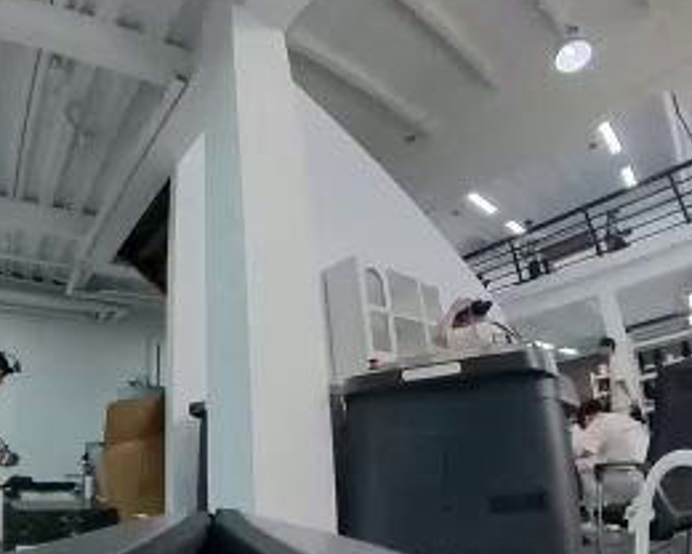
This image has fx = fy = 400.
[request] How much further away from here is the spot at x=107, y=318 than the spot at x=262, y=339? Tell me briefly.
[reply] My estimate is 299 centimeters.
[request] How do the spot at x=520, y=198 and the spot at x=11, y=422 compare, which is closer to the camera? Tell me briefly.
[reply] Pretty sure it's the spot at x=11, y=422.
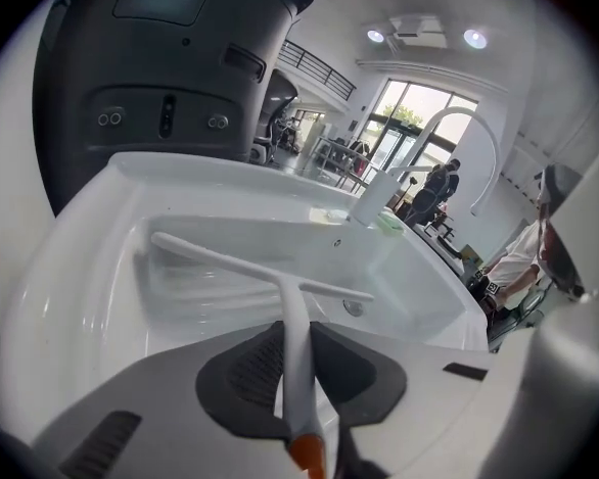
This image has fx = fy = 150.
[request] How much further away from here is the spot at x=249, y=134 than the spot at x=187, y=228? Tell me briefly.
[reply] My estimate is 27 centimeters.
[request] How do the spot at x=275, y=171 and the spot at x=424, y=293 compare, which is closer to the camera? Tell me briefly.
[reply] Pretty sure it's the spot at x=275, y=171.
